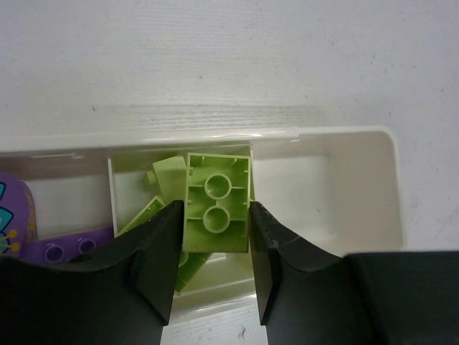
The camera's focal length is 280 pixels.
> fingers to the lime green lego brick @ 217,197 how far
Looks like 0.014 meters.
